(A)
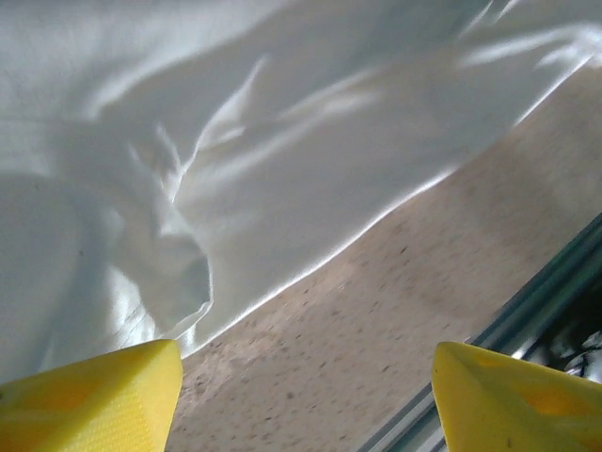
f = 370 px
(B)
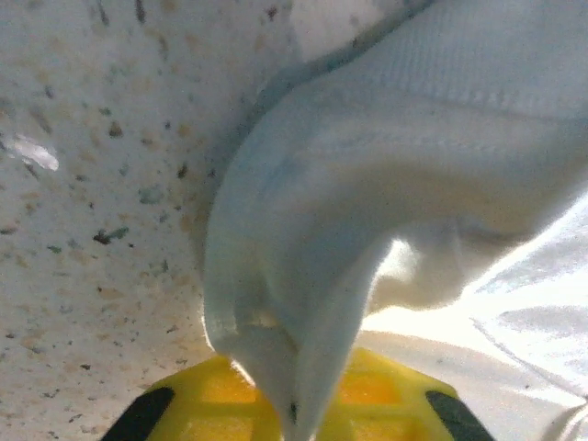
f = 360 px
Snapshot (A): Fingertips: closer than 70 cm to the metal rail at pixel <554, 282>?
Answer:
yes
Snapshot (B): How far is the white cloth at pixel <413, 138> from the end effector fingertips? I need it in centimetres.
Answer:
6.0 cm
